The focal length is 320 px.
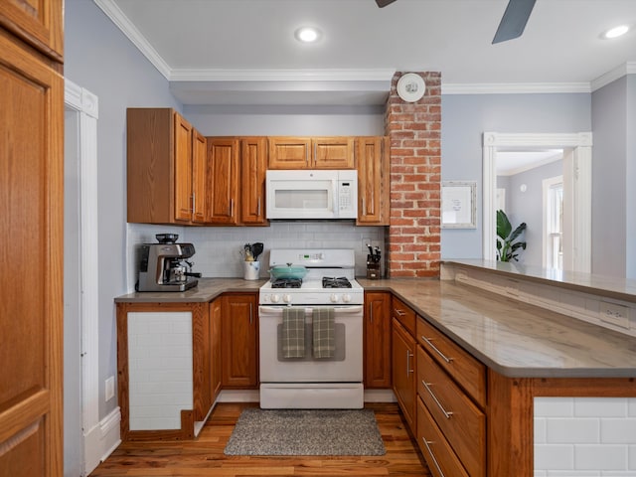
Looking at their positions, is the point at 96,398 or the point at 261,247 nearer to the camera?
the point at 96,398

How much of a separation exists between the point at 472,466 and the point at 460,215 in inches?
96.6

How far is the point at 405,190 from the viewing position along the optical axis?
297cm

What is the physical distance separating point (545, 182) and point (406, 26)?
538cm

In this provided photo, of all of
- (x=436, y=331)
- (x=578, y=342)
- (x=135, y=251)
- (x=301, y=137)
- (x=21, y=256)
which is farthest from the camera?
(x=301, y=137)

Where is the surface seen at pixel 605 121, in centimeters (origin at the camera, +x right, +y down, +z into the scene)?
(269, -109, 304)

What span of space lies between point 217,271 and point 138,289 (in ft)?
3.19

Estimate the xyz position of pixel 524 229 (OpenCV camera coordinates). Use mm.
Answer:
(4334, -198, 6816)

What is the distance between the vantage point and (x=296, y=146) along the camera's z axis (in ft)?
9.72

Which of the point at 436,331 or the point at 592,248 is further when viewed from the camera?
the point at 592,248

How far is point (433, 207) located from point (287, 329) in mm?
1705

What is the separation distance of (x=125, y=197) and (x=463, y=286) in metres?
2.57

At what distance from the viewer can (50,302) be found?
87cm

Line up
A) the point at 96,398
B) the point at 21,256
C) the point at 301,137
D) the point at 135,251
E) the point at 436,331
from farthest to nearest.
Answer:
the point at 301,137, the point at 135,251, the point at 96,398, the point at 436,331, the point at 21,256

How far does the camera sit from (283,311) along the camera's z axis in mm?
2453

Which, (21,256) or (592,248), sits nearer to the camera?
(21,256)

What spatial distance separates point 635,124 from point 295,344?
3479 mm

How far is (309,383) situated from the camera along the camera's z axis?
8.11 ft

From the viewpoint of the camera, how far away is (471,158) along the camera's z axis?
3.20m

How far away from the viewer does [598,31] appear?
235cm

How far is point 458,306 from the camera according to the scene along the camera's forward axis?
5.90 feet

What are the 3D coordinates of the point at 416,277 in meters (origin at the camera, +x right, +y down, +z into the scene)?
(0.91, 0.36, 2.97)

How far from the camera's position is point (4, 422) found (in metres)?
0.73
